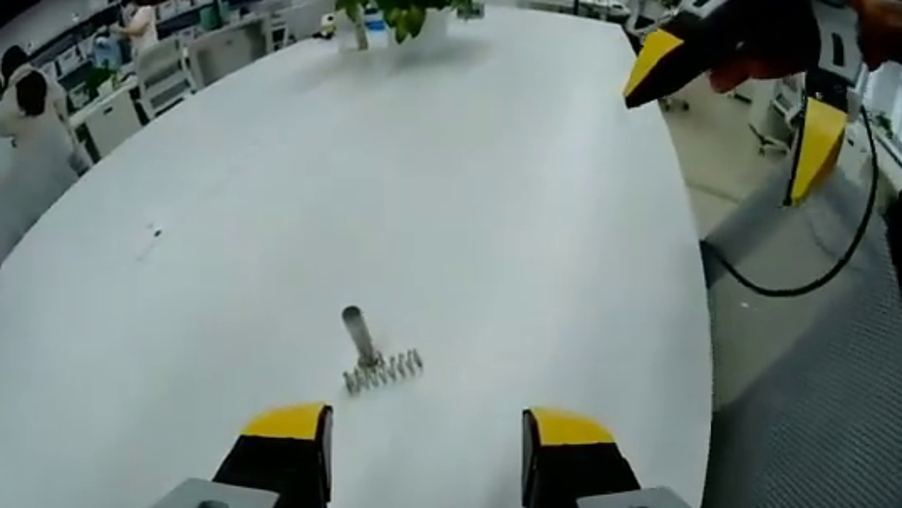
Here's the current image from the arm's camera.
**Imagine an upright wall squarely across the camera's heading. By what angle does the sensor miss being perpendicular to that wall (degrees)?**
44°

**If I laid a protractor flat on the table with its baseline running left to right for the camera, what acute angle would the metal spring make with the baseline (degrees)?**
22°

